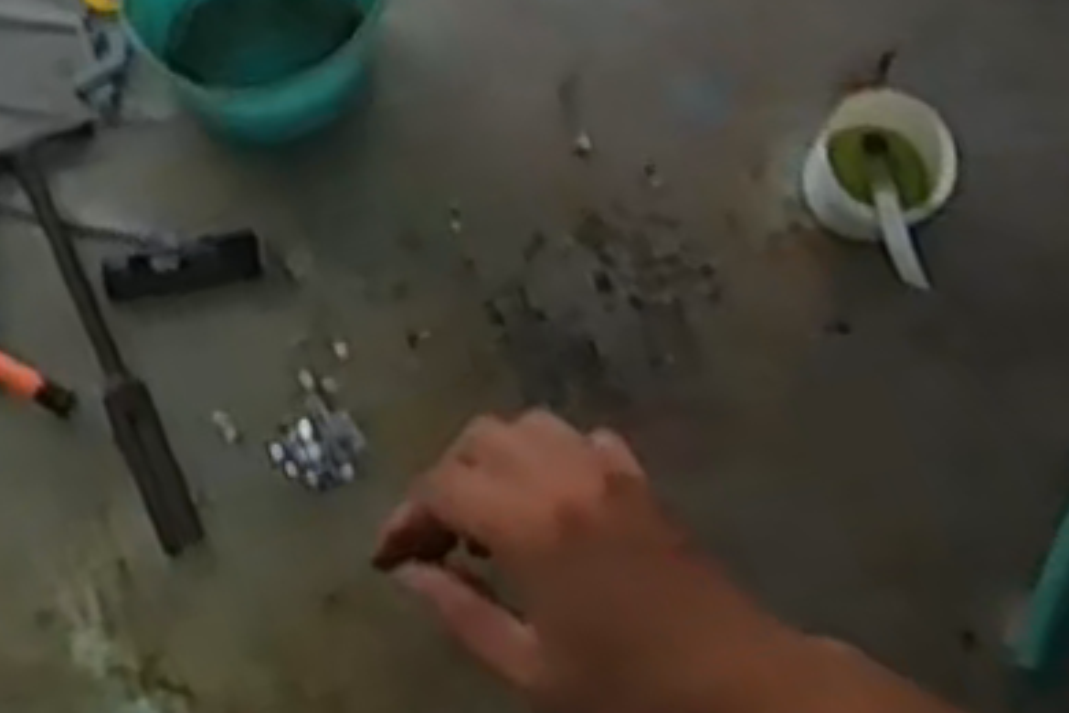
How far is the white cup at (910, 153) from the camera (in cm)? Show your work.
Opposite edges: (799, 174), (959, 174)
Actual span ≈ 8.1 cm
Span in the image = 959 - 799 = 160 px
Focal length ≈ 1790 px
Depth = focal length · actual span / span in the image = 1790 · 8.1 / 160 = 90.6 cm
